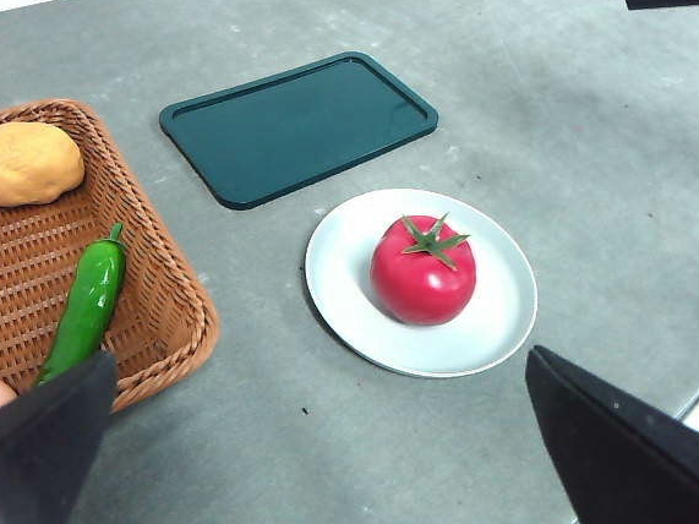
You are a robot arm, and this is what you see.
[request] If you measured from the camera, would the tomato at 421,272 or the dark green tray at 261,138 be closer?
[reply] It's the tomato.
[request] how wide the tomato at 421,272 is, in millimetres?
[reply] It's about 80 millimetres across.
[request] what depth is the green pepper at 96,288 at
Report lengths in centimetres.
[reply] I'd say 38.5 centimetres.
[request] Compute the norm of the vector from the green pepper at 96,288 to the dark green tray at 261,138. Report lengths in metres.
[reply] It comes to 0.241 metres.
